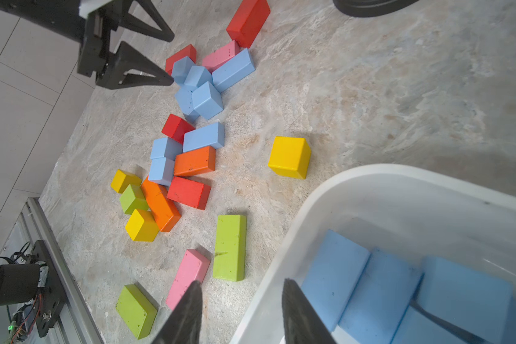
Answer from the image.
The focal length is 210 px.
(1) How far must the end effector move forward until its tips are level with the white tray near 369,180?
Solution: About 53 mm.
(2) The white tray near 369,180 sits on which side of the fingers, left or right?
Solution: Right.
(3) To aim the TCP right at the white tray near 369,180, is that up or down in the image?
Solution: Up.
